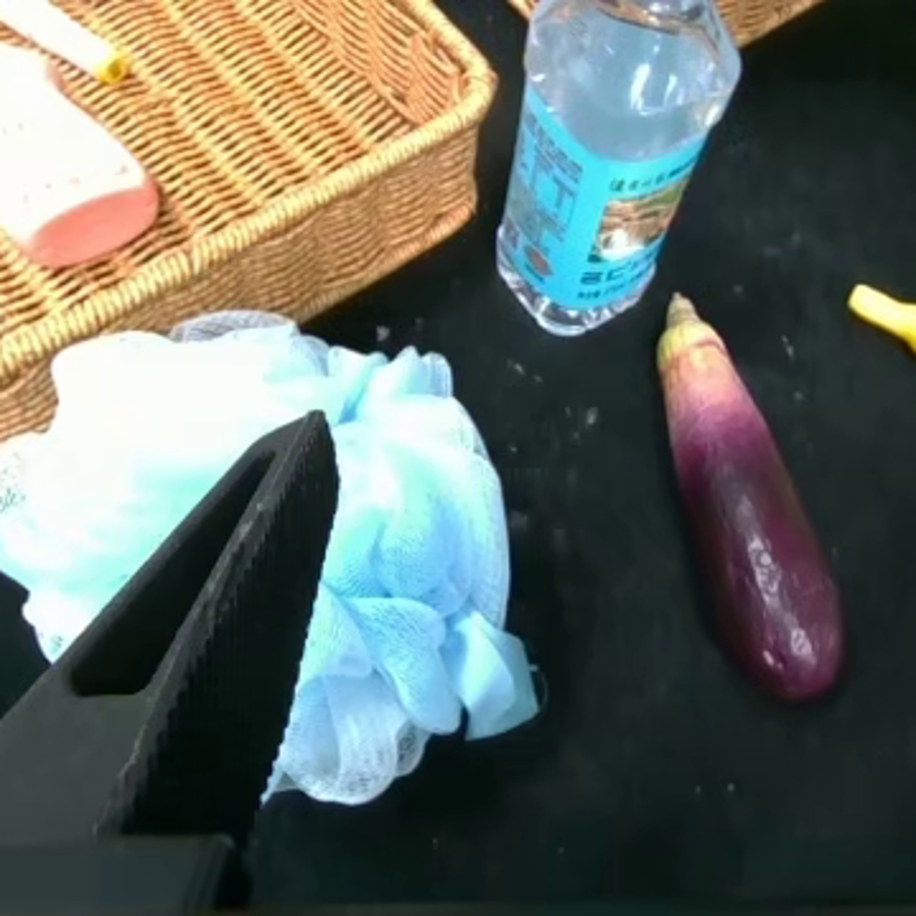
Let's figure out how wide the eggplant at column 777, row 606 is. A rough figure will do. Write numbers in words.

four centimetres

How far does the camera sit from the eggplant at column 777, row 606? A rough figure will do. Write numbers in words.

twenty-eight centimetres

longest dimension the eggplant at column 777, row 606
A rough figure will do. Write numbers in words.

seventeen centimetres

